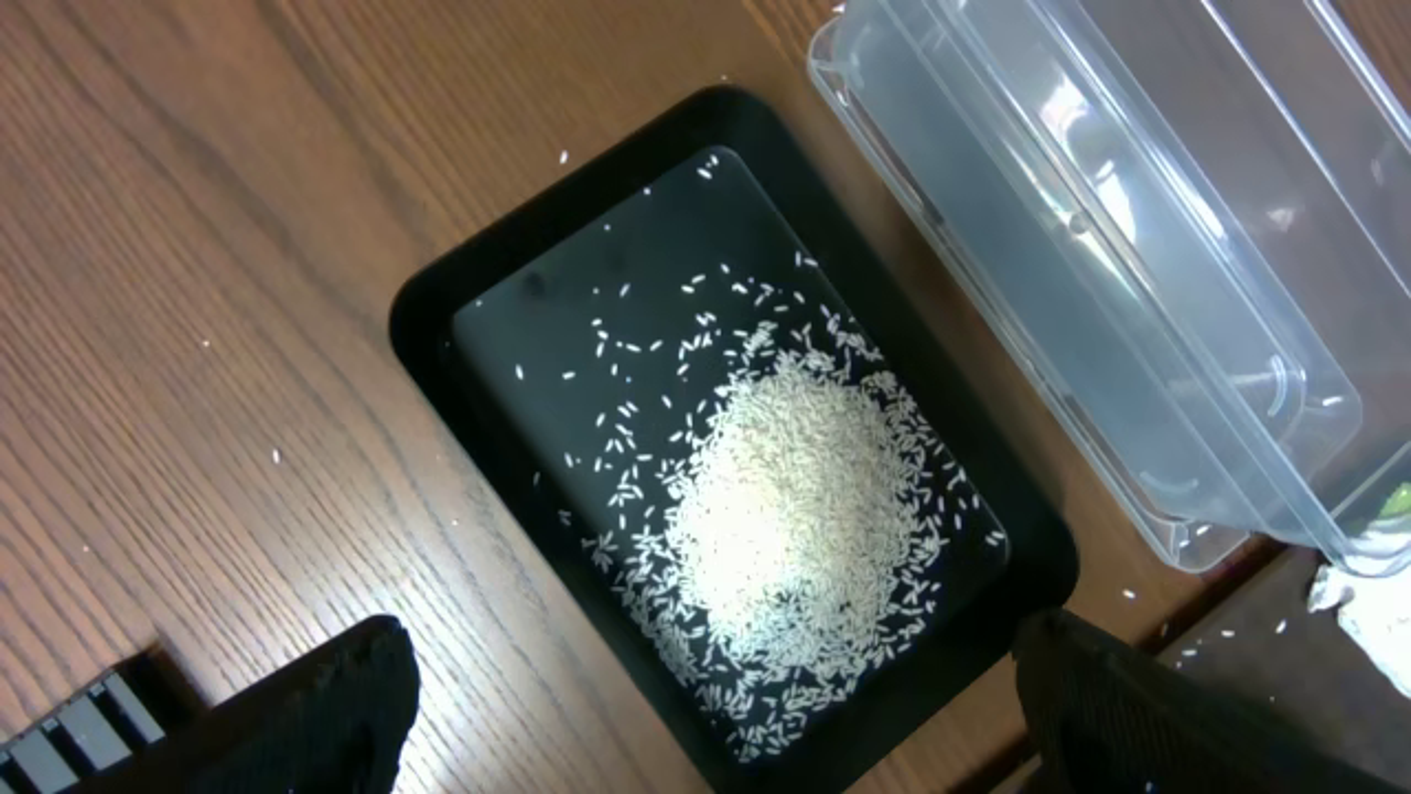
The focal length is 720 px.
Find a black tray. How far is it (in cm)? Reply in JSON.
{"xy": [497, 307], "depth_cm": 32.1}
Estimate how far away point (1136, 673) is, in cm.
7.2
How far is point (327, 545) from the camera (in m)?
0.31
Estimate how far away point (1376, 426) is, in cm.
37.0
